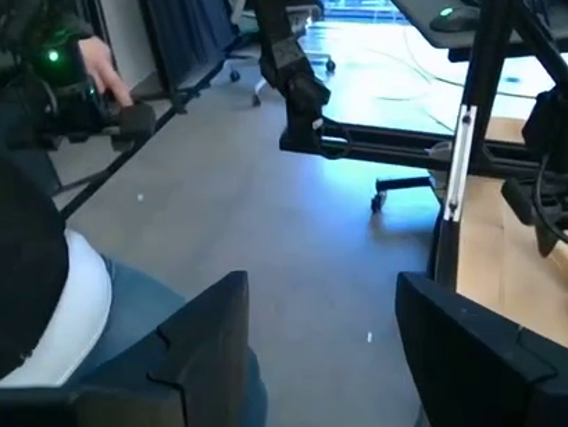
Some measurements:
estimated depth of the spot at pixel x=428, y=399 = 8.8 centimetres
camera depth of the spot at pixel x=395, y=200 = 186.3 centimetres
depth at the spot at pixel x=56, y=283 = 54.9 centimetres
camera range to the spot at pixel x=506, y=231 = 55.9 centimetres
